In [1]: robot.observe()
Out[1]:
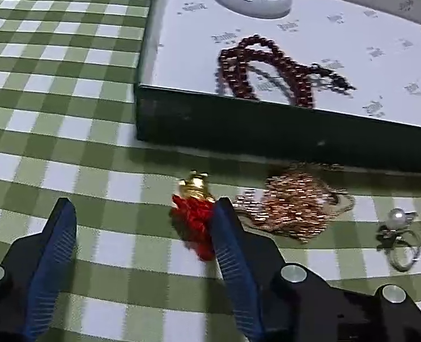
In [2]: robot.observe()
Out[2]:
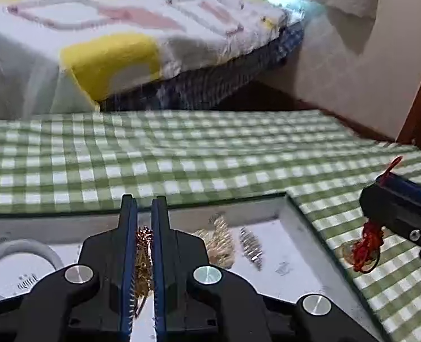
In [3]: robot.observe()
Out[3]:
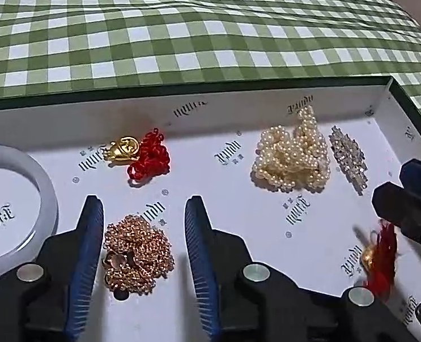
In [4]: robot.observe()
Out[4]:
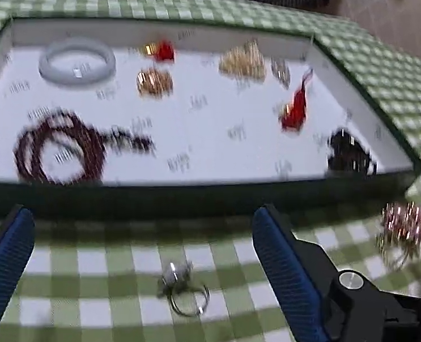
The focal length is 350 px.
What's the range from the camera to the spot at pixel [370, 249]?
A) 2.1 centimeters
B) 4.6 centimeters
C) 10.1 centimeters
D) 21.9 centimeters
D
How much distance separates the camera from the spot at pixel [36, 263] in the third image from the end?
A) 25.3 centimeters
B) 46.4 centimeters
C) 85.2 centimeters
A
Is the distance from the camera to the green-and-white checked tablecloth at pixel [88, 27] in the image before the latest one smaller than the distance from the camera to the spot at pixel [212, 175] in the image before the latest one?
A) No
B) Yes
A
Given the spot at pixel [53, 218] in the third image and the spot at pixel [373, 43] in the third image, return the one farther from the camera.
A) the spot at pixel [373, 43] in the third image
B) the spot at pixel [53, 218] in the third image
A
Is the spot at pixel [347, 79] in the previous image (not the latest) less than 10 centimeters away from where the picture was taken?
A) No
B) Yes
A
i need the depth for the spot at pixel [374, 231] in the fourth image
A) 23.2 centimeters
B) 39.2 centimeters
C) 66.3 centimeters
A
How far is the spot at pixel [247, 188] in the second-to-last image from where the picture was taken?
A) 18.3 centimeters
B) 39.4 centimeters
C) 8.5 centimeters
A
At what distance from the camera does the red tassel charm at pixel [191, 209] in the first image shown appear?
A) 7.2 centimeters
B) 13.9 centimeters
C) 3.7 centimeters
B
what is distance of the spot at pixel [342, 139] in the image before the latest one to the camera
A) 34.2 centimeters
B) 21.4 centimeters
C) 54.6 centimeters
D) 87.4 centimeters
B
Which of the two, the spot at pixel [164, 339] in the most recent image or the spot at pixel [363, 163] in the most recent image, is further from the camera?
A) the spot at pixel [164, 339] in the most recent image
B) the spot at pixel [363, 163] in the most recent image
B
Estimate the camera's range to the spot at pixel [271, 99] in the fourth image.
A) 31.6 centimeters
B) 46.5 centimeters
A
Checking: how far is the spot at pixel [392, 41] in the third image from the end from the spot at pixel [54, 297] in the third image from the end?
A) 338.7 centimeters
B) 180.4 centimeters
B
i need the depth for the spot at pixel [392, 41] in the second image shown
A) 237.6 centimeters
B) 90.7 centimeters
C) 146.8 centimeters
C
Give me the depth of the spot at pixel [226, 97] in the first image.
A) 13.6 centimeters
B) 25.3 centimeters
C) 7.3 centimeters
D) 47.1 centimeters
A
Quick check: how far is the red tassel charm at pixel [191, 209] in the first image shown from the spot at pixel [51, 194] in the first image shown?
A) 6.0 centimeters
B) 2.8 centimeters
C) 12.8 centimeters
A
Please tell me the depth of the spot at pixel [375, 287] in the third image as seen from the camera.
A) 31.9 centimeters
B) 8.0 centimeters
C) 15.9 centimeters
C
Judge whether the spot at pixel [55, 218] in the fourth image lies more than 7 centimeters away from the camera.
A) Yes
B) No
A
